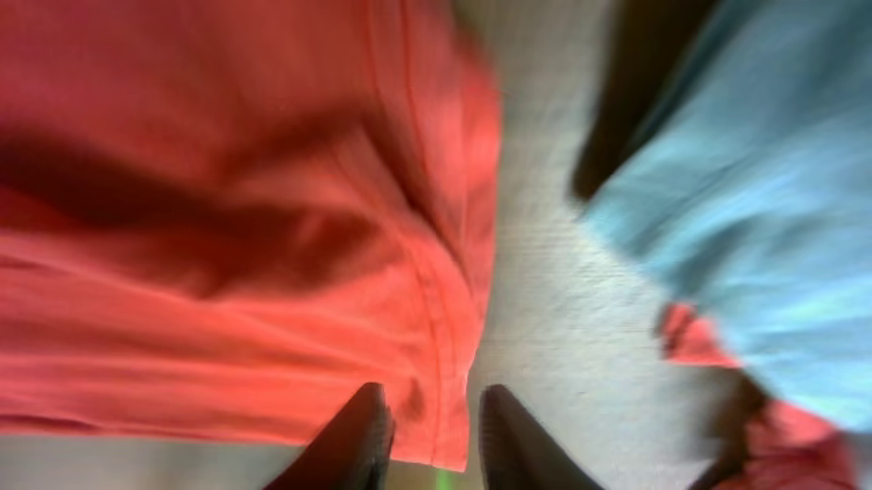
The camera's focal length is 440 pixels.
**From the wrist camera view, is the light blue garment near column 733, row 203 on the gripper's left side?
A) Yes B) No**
B

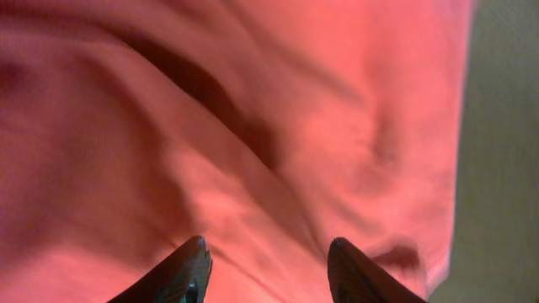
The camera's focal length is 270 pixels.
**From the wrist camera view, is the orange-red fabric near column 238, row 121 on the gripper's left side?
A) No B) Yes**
B

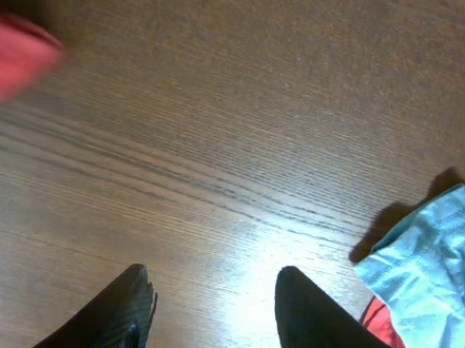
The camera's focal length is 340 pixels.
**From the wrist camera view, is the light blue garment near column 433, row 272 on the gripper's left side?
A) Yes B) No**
B

